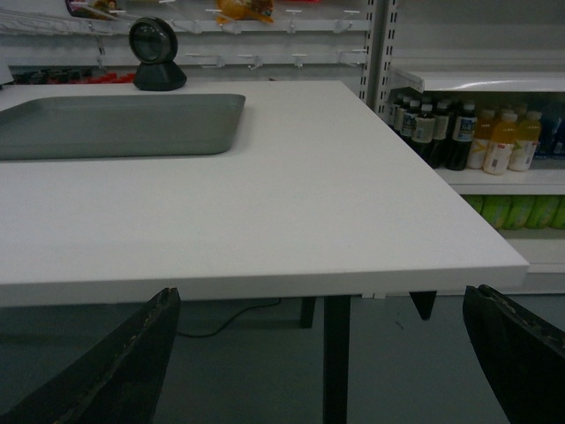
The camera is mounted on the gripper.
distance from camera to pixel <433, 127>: 112.2 cm
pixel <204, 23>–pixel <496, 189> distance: 110.2 cm
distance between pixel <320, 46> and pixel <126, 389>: 134.5 cm
